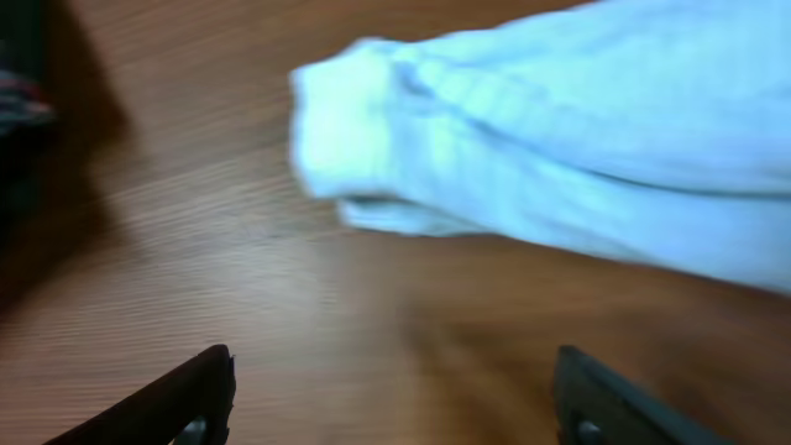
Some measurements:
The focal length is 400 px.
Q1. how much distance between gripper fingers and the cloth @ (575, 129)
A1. 3.7 in away.

